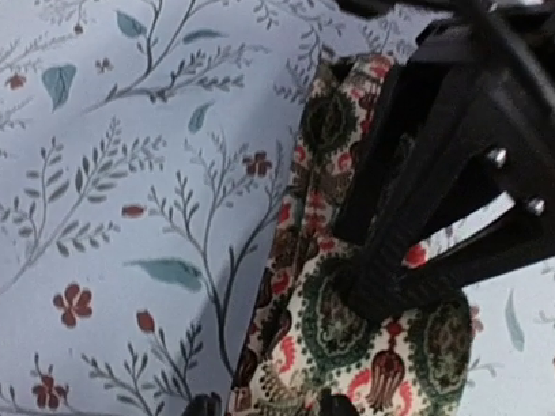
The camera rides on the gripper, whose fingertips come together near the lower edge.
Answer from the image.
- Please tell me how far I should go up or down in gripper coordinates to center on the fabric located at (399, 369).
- down 21 mm
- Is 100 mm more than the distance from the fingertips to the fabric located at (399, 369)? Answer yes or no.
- yes
